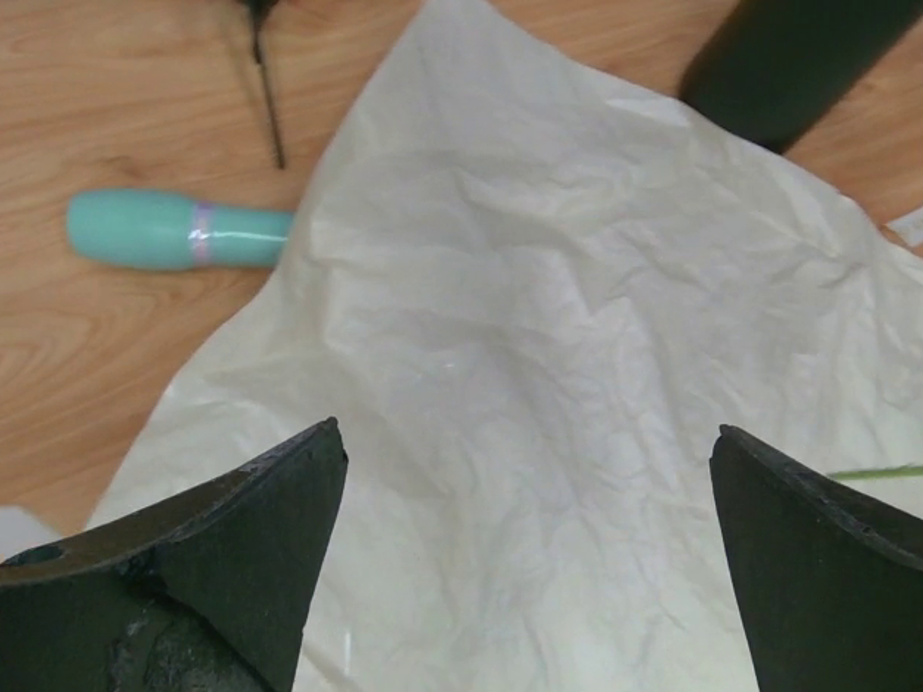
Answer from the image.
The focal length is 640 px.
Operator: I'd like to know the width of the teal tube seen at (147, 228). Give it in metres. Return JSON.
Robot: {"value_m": 0.041}
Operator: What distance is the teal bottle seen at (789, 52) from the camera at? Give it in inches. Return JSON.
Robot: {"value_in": 14.8}
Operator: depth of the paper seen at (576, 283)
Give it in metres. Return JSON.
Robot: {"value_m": 0.425}
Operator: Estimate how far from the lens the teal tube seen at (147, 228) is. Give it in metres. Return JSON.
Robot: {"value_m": 0.341}
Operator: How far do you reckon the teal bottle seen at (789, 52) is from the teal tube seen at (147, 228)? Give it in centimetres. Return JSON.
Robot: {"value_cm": 37.9}
